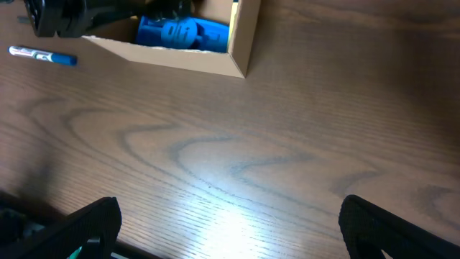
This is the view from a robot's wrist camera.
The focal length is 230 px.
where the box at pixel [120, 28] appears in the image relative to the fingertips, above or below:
above
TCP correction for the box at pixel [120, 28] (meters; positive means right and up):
-0.159, 0.064
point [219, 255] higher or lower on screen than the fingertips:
lower
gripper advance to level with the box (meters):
0.295
